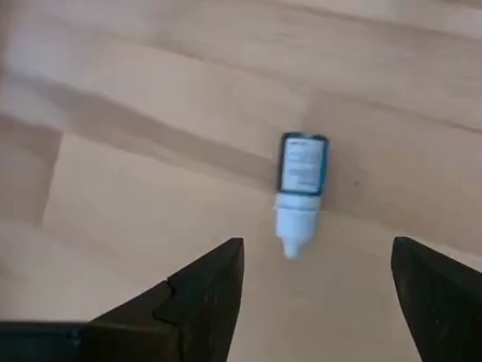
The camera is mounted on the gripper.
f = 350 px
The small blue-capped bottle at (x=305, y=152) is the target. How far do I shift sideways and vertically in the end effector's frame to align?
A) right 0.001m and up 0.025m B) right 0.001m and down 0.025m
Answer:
A
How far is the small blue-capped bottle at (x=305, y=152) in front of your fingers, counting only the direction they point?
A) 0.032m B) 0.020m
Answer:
A
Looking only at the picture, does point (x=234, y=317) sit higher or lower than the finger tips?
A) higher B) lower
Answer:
B
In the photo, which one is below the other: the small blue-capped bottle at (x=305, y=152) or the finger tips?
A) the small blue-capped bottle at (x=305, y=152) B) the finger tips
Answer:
B
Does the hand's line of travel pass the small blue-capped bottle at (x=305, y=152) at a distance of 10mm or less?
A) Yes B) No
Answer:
B
